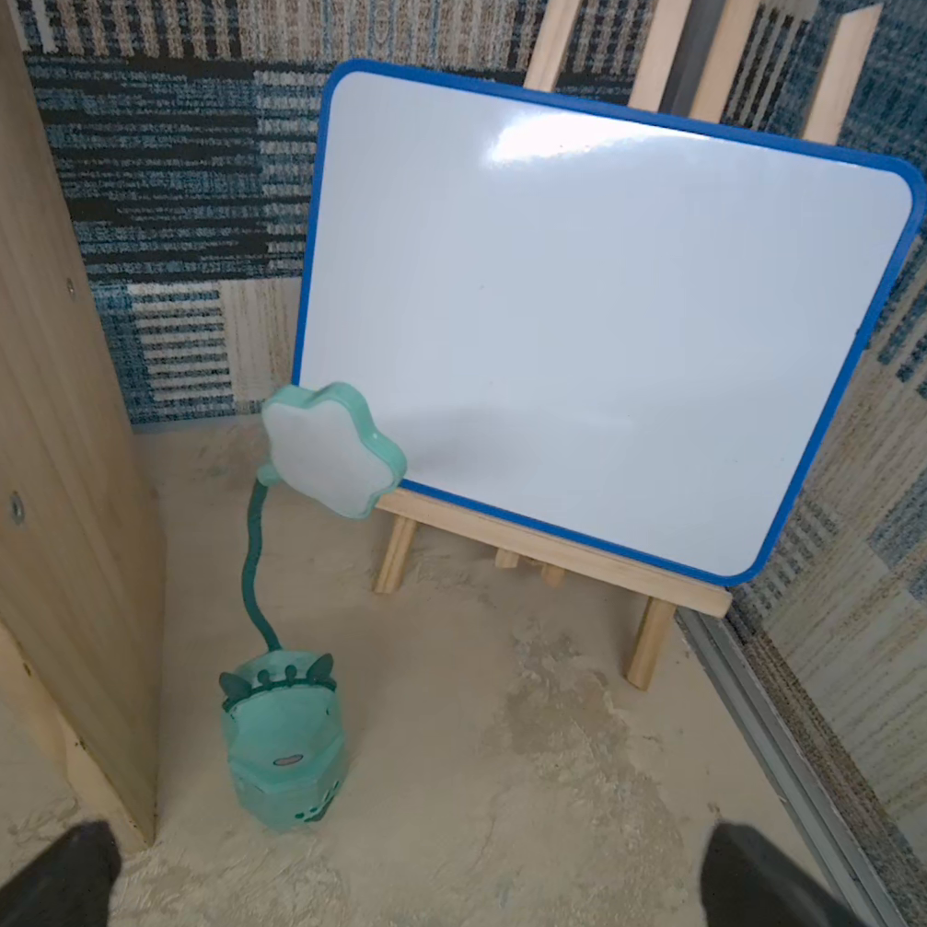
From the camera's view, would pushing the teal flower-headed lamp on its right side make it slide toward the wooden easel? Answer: No
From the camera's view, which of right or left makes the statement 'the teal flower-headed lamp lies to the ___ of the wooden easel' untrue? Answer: Right
